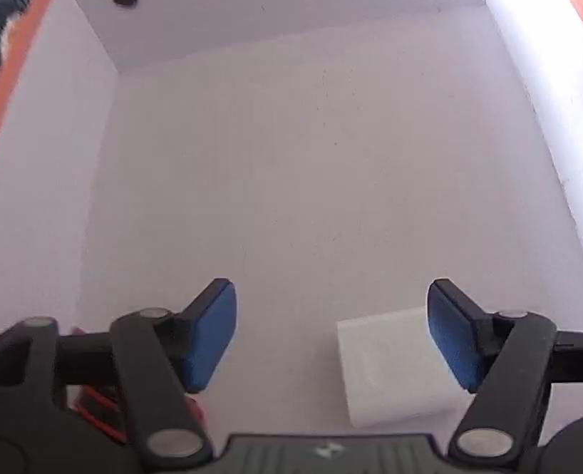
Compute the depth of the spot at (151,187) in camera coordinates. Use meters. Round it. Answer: 0.33 meters
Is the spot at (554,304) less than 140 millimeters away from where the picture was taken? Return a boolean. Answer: False
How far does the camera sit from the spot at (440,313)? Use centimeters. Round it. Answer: 12 centimeters
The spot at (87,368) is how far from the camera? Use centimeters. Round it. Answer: 9 centimeters
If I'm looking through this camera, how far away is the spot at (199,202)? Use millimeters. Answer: 320 millimeters
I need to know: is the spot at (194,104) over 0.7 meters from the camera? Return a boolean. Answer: False
